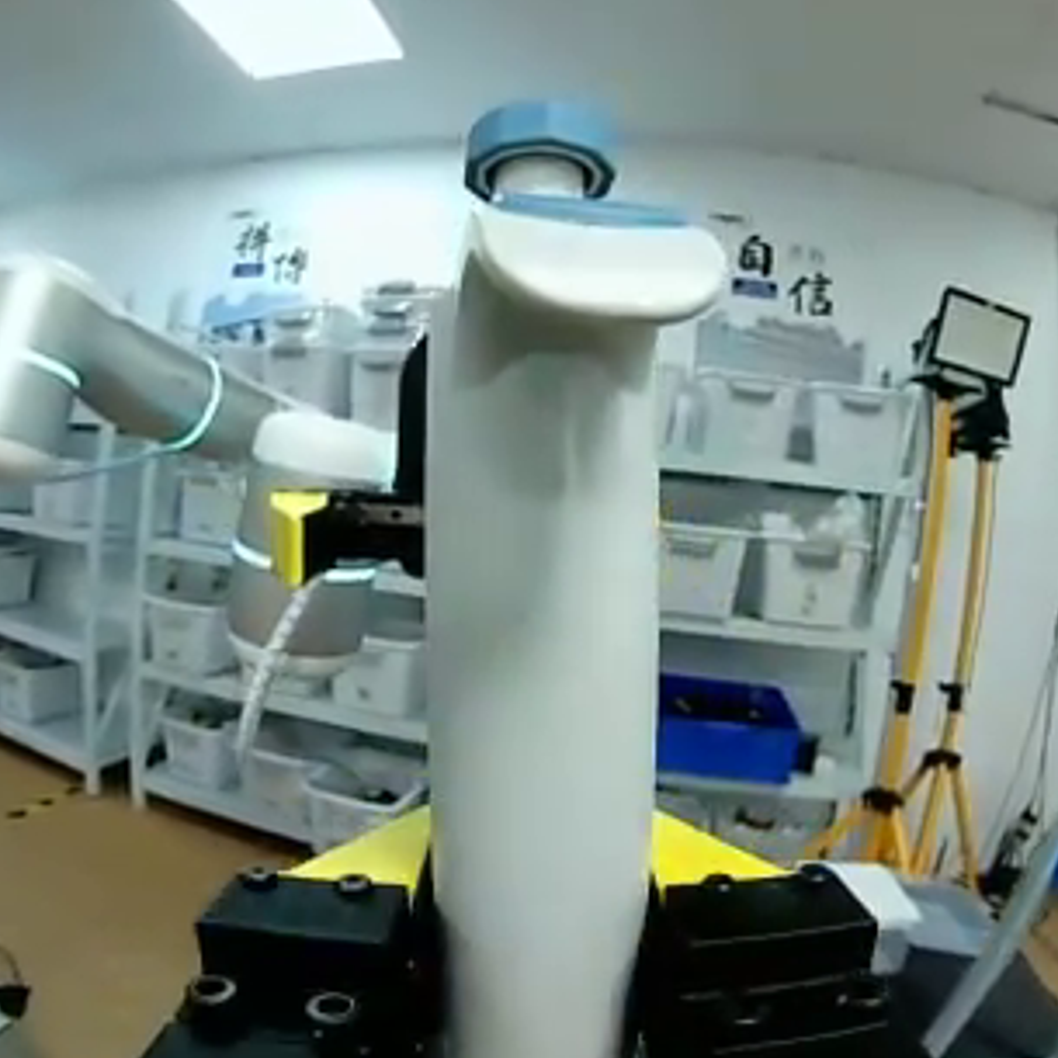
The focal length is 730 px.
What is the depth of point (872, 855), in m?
1.712
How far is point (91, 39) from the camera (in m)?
1.700
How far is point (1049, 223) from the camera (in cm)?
216.5
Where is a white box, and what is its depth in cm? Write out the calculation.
Location: (702, 560)
Endpoints: (696, 616), (705, 530)
Apparent size = sqrt((705 - 696)^2 + (616 - 530)^2) = 86 px
Real size: about 22.3 cm
Distance = focal length * real size / apparent size = 730 * 22.3 / 86 = 189.3 cm
